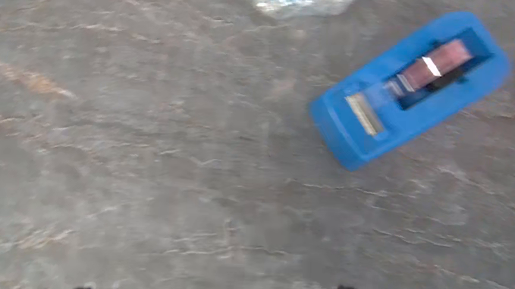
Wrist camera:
Q: what length is the blue tape dispenser
A: Approximately 12.2 cm.
Q: Please report the distance between the lens and the blue tape dispenser.
A: Approximately 24.1 cm.
